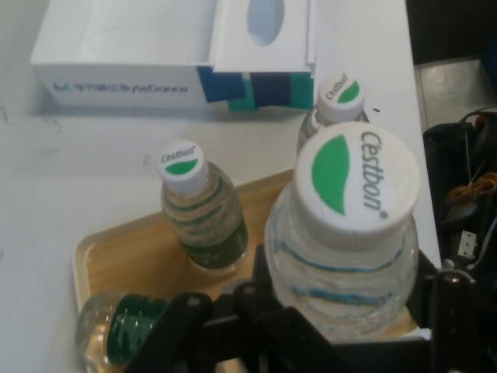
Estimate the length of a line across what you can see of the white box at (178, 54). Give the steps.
Actual size ≈ 29.8 cm
Endpoints: (32, 54), (314, 54)
Size in pixels = 314 - 32 = 282 px
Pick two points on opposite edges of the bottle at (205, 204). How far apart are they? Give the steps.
Actual size ≈ 5.4 cm
Endpoints: (170, 225), (233, 188)
Size in pixels = √((233 - 170)² + (225 - 188)²) = 73 px
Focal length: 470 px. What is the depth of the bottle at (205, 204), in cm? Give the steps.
Distance = focal length · actual size / size in pixels = 470 · 5.4 / 73 = 34.8 cm
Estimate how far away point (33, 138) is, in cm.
55.4
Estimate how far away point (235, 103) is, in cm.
54.2
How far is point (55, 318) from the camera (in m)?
0.464
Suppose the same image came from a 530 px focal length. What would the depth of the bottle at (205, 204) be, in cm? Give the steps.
Distance = focal length · actual size / size in pixels = 530 · 5.4 / 73 = 39.2 cm
